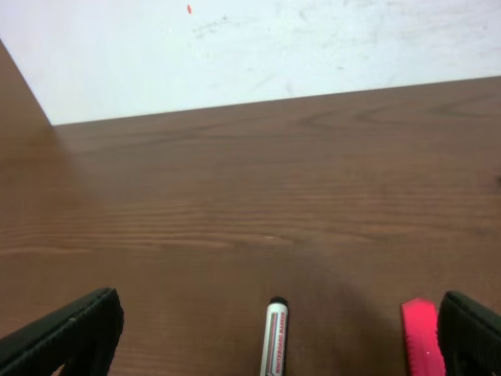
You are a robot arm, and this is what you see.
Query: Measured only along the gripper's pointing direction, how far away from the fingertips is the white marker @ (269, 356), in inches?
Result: 3.3 in
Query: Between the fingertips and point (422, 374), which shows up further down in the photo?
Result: point (422, 374)
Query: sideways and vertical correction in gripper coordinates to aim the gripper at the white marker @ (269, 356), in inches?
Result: left by 0.1 in; down by 5.2 in
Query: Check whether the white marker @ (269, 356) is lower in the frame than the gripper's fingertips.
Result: yes
